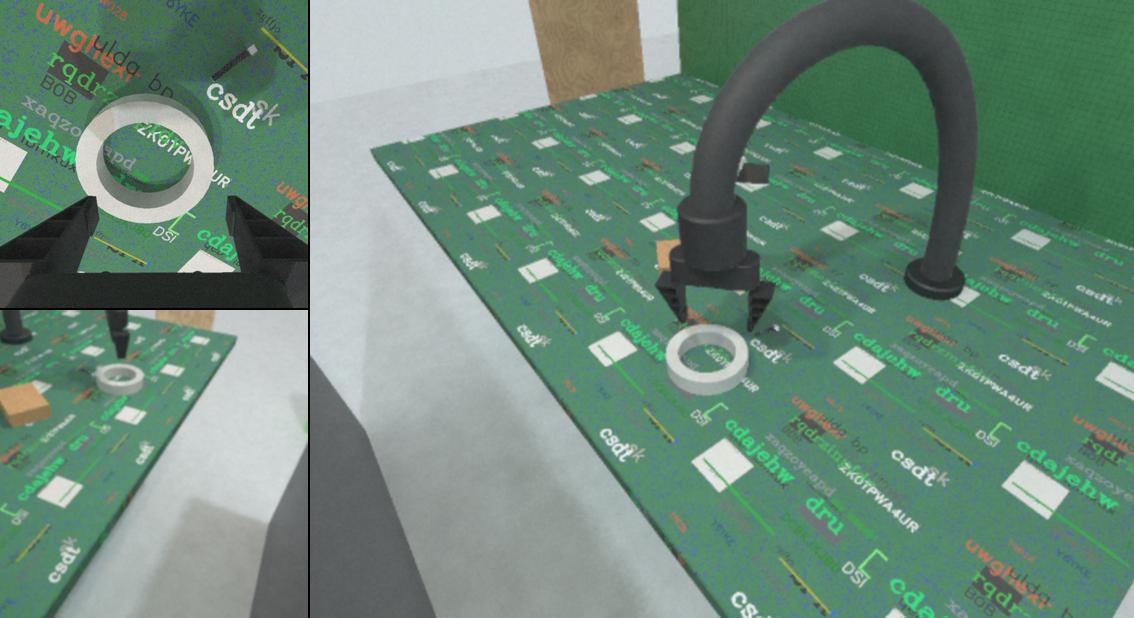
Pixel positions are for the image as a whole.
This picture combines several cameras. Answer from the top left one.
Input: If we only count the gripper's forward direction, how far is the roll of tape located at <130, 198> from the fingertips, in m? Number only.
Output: 0.061
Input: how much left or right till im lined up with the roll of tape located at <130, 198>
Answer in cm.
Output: left: 3.2
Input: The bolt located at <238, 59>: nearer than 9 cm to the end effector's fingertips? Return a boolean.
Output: false
